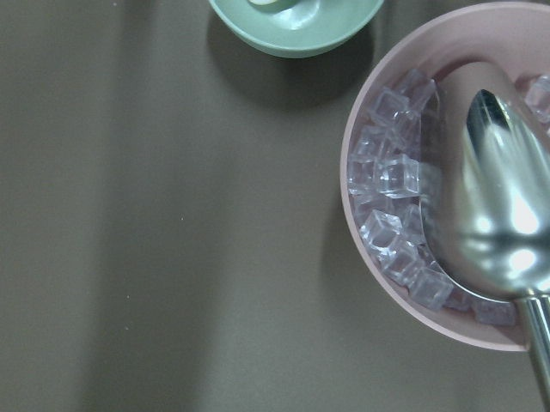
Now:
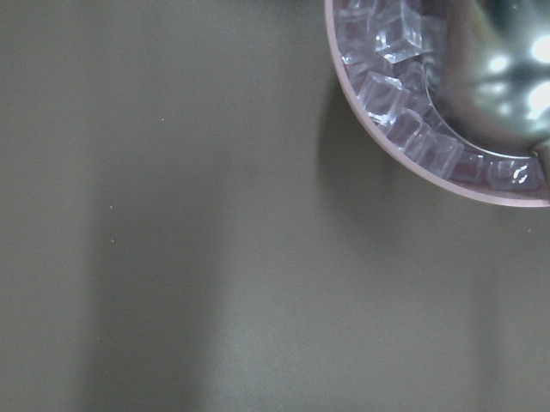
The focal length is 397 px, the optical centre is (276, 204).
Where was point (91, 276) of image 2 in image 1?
[104, 361]
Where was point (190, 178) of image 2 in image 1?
[204, 274]
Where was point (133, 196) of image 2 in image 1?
[150, 288]
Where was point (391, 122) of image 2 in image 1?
[390, 254]
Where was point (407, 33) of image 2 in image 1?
[407, 177]
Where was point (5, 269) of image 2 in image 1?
[23, 350]
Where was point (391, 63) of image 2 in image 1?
[392, 200]
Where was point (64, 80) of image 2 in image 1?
[95, 178]
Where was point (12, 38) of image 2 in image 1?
[51, 136]
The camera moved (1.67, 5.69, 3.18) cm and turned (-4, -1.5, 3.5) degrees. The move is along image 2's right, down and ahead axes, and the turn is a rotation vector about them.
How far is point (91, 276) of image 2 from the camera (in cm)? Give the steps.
Match in image 1: (104, 361)
Lens distortion: small
Corrected for the turn = (104, 361) rotated by (4, 1.5, -3.5) degrees = (129, 338)
Parallax in y = 338 - 276 = 62 px
Pixels from centre = 338 - 204 = 134 px
Depth = (focal length * move down - pixels from centre * move ahead) / parallax = (397 * 5.69 - 134 * 3.18) / 62 = (2258.93 - 426.12) / 62 = 1832.81 / 62 = 29.6 cm
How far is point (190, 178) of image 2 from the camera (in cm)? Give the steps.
Match in image 1: (204, 274)
Lens distortion: small
Corrected for the turn = (204, 274) rotated by (4, 1.5, -3.5) degrees = (219, 249)
Parallax in y = 249 - 178 = 71 px
Pixels from centre = 249 - 204 = 45 px
Depth = (focal length * move down - pixels from centre * move ahead) / parallax = (397 * 5.69 - 45 * 3.18) / 71 = (2258.93 - 143.1) / 71 = 2115.83 / 71 = 29.8 cm
